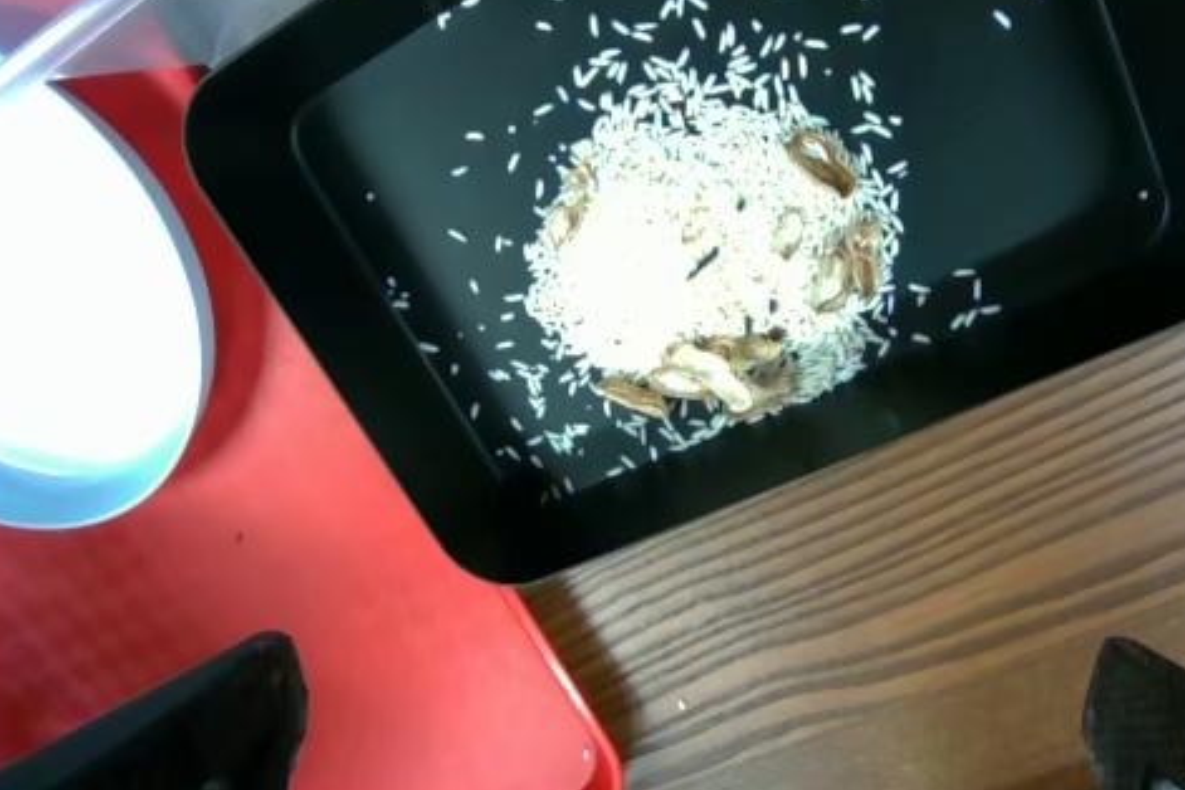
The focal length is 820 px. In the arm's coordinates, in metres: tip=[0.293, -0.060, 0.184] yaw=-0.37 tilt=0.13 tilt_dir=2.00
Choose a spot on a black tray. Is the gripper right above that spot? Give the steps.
Black tray: pixel (1085, 187)
Going straight down, the gripper lands at: (749, 295)
Gap right in the picture ≈ 0.103 m
Gap up in the picture ≈ 0.037 m
Picture right, in the arm's axes = (cos(yaw), sin(yaw)) = (cos(-0.37), sin(-0.37)) = (0.932, -0.362)
Picture up, in the arm's axes = (-sin(yaw), cos(yaw)) = (0.362, 0.932)
Move = gap right · picture right + gap up · picture up = 0.103 · (0.932, -0.362) + 0.037 · (0.362, 0.932) = (0.109, -0.003) m
New position = tip + move = (0.293, -0.060) + (0.109, -0.003) = (0.402, -0.063) m
Length of the move = √(0.109² + (-0.003)²) = 0.109 m
Lined up (within 0.02 m)? 0.109 ≥ 0.02, so no
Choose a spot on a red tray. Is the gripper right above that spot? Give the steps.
Red tray: pixel (51, 620)
Going straight down, the gripper lands at: (749, 295)
Gap right in the picture ≈ -0.312 m
Gap up in the picture ≈ -0.163 m
Picture right, in the arm's axes = (cos(yaw), sin(yaw)) = (cos(-0.37), sin(-0.37)) = (0.932, -0.362)
Picture up, in the arm's axes = (-sin(yaw), cos(yaw)) = (0.362, 0.932)
Move = gap right · picture right + gap up · picture up = -0.312 · (0.932, -0.362) + (-0.163) · (0.362, 0.932) = (-0.350, -0.039) m
New position = tip + move = (0.293, -0.060) + (-0.350, -0.039) = (-0.057, -0.099) m
Length of the move = √((-0.350)² + (-0.039)²) = 0.352 m
Lined up (within 0.02 m)? 0.352 ≥ 0.02, so no
